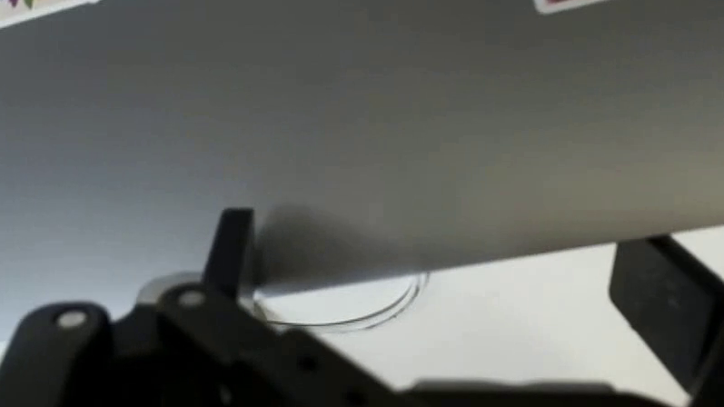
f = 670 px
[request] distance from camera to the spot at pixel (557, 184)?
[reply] 163mm.
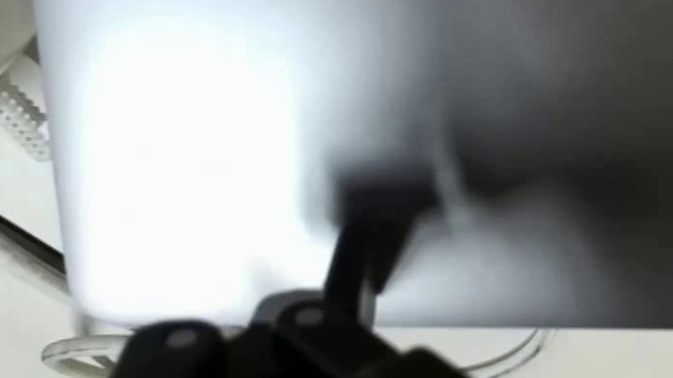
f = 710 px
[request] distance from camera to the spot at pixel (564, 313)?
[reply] 158mm.
